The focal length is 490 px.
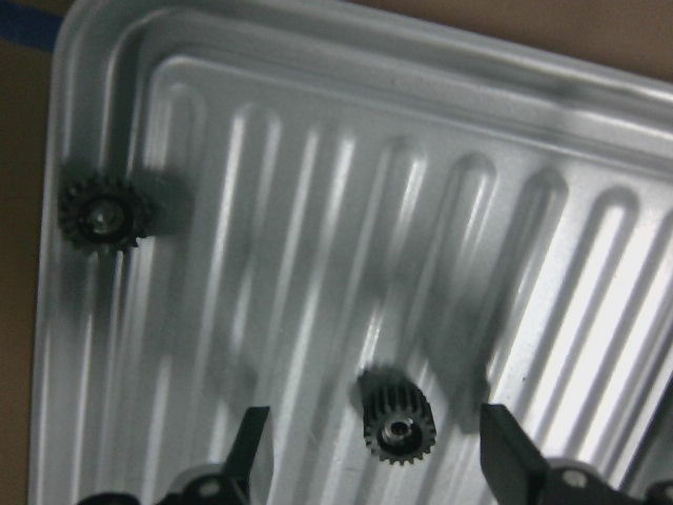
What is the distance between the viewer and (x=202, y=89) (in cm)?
13.2

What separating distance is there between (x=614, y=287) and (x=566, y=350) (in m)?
0.023

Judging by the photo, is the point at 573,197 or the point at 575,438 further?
the point at 575,438

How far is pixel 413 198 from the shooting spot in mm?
138

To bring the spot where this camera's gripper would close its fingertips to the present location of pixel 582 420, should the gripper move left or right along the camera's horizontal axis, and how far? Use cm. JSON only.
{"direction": "right", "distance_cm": 6.5}

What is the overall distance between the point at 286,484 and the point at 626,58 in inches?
6.45

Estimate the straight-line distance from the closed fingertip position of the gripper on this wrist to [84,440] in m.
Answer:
0.097

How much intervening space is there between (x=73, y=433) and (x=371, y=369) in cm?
10.1

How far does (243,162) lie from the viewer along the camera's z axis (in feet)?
0.449

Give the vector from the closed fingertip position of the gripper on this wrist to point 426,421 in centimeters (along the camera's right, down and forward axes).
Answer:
(1.5, -0.7, -1.3)

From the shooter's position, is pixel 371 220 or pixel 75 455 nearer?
pixel 371 220

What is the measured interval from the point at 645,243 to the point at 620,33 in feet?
0.188

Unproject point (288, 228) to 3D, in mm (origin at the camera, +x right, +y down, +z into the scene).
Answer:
(-14, -7, 142)

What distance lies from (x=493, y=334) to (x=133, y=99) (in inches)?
4.83

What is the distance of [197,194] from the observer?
0.458 feet

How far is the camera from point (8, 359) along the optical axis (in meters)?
0.159

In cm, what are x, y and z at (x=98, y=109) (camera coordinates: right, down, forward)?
(-6.3, -3.8, 12.9)

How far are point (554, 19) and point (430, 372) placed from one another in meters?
0.105

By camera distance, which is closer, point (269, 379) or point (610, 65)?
point (610, 65)

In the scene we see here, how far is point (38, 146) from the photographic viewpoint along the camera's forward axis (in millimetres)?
139

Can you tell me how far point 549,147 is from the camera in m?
0.132

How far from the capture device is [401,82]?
0.129 metres

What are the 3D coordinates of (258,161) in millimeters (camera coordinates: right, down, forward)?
(-22, -25, 137)

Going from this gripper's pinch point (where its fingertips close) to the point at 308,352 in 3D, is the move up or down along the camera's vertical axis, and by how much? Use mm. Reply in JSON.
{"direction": "up", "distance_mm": 26}

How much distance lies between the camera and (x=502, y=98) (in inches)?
5.09
